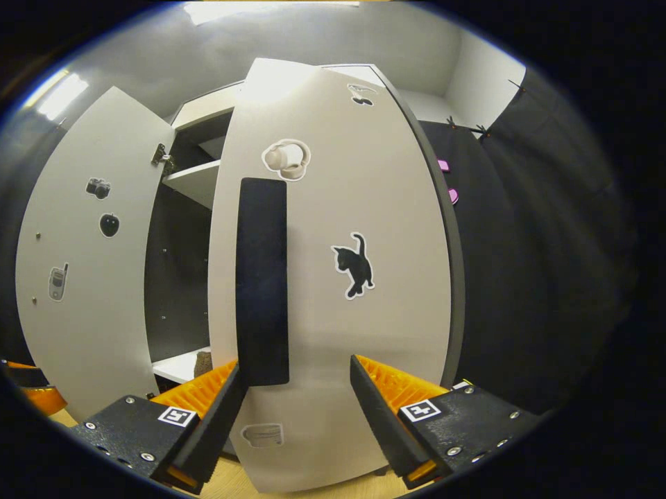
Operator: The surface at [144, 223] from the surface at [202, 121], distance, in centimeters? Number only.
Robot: 33.1
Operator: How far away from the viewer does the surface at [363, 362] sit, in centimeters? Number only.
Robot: 13.6
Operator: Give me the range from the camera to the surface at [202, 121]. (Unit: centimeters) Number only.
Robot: 40.8
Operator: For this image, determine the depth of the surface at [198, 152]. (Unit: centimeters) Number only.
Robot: 51.6
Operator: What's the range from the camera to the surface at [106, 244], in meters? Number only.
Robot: 0.234
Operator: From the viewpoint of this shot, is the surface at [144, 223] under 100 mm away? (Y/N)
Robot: N
